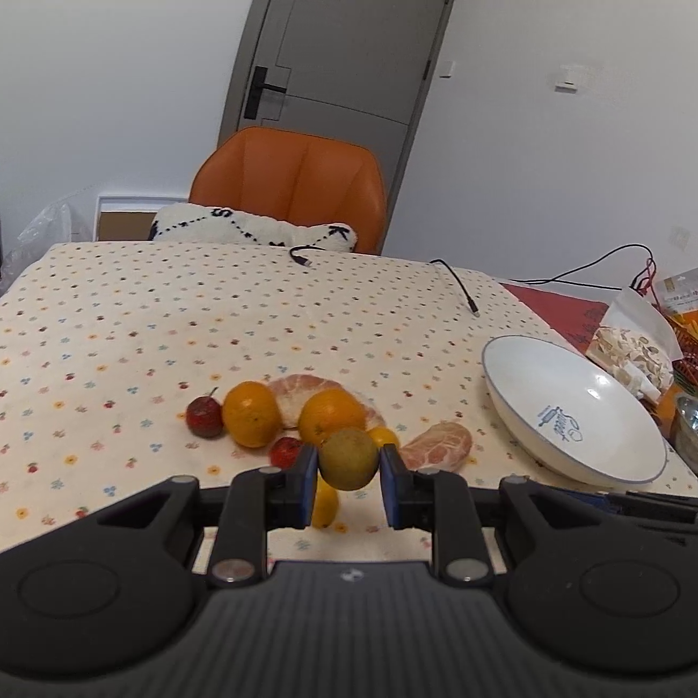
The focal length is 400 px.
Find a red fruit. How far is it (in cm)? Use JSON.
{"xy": [204, 411], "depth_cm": 22.8}
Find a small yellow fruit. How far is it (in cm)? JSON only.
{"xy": [327, 502], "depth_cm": 19.8}
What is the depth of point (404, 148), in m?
1.722
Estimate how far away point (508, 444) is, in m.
0.302
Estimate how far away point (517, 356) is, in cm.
38.1
